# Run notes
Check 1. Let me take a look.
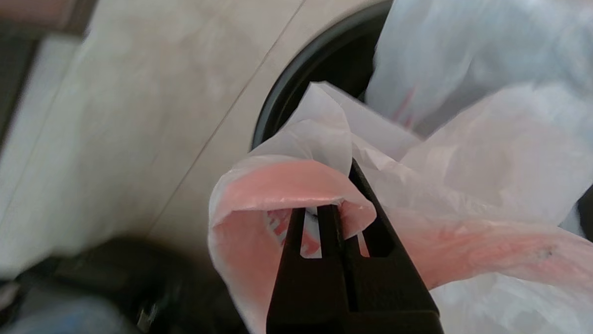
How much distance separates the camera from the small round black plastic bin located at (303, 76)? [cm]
23.1 centimetres
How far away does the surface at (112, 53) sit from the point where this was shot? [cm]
57.8 centimetres
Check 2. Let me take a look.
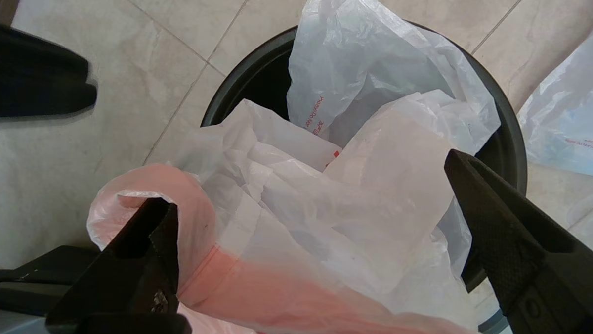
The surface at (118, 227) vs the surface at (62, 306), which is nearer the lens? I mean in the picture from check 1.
the surface at (62, 306)
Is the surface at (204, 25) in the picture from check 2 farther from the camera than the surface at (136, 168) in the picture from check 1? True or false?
false
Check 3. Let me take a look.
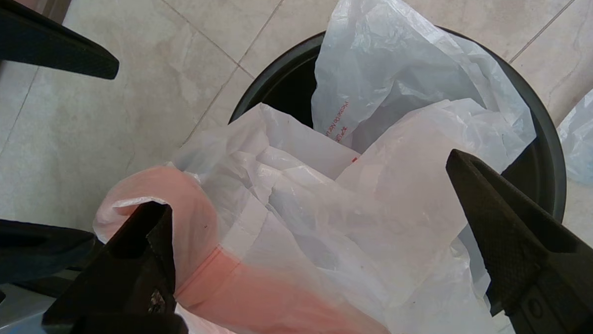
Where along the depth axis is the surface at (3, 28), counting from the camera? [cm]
11.7 centimetres
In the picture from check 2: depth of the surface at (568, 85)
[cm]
36.8 centimetres
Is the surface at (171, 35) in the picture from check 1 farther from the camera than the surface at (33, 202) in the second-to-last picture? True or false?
false
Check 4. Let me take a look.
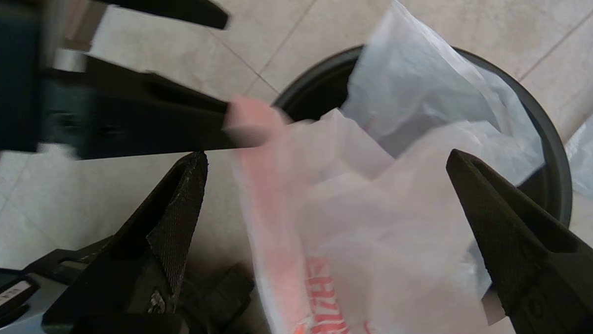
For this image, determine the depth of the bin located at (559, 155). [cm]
21.0 centimetres
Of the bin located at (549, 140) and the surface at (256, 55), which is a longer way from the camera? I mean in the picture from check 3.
the surface at (256, 55)
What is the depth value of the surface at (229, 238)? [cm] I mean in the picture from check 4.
61.1 centimetres
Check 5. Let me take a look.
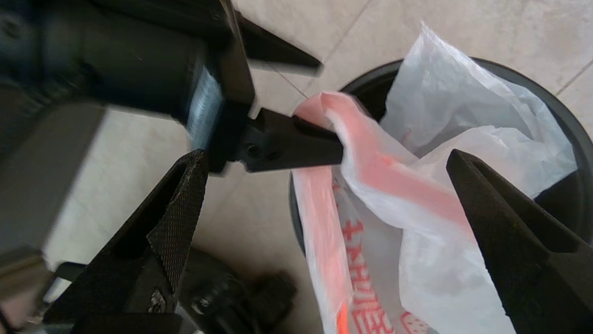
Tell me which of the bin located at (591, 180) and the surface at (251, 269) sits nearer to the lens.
the bin located at (591, 180)
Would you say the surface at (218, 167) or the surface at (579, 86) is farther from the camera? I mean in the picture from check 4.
the surface at (218, 167)
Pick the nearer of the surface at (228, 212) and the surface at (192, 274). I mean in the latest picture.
the surface at (192, 274)
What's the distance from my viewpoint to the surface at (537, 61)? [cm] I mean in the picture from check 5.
41.9 centimetres
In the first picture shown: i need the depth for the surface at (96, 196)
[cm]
64.9 centimetres
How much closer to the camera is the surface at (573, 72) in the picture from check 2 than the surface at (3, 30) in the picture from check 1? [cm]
18.8 centimetres
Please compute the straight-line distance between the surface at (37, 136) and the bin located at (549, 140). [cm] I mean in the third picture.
80.7 centimetres
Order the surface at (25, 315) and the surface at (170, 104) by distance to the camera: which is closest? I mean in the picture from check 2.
the surface at (25, 315)
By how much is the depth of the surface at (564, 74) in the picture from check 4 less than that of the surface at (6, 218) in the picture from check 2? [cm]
23.1 centimetres
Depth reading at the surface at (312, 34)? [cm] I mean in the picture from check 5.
55.6 centimetres
